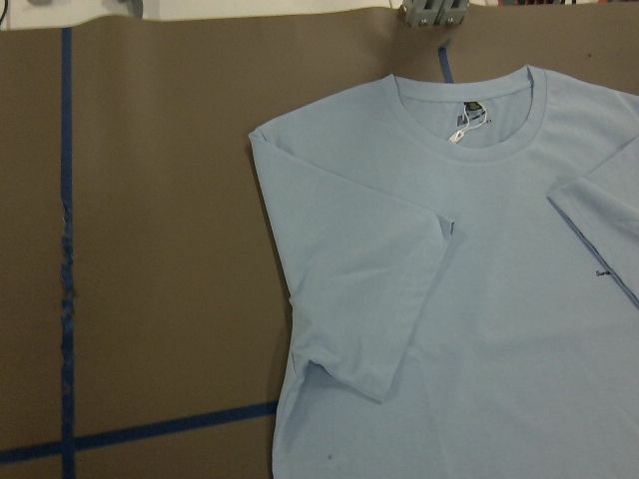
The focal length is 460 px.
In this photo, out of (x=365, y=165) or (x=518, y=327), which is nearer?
(x=518, y=327)

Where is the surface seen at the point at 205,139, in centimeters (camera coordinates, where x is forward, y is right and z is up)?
(46.1, -11.4, 10.2)

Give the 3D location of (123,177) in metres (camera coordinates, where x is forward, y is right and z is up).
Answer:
(0.437, -0.185, 0.061)

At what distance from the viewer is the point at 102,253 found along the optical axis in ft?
1.35

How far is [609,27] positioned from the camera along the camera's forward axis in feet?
1.87

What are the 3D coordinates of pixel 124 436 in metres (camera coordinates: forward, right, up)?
(0.364, -0.154, -0.153)

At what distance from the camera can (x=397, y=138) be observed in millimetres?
484

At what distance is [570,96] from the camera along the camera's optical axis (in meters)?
0.53

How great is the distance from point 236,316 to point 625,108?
0.49 meters

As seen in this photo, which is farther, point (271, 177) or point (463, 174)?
point (463, 174)

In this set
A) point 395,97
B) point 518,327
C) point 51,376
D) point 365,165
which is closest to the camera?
point 51,376

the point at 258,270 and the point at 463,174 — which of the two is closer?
the point at 258,270

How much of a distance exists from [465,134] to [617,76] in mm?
217

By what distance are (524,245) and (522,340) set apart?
0.09 meters

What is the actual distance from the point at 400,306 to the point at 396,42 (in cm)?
30.4

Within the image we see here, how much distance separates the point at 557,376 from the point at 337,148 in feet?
0.97

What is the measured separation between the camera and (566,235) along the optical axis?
1.522 ft

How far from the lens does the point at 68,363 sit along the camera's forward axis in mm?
377

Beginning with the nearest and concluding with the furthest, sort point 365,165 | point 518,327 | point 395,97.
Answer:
point 518,327 → point 365,165 → point 395,97

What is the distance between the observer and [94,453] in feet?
1.17

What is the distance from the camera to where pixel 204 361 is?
38.9cm

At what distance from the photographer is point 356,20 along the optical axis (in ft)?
1.74

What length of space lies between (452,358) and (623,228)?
231 mm
